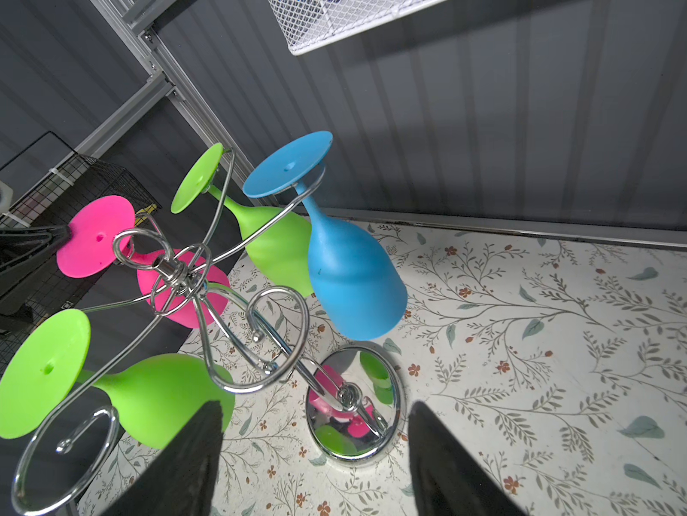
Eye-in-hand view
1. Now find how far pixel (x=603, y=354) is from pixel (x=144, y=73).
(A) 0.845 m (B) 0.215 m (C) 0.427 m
A
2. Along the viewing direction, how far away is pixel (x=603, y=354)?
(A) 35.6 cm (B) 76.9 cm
A
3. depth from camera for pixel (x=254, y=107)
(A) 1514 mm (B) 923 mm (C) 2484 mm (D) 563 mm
D
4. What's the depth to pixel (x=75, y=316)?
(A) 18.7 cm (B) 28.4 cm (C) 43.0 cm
A
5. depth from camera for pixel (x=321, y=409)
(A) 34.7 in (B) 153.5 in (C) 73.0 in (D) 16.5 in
D
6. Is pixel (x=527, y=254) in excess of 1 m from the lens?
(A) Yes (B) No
B
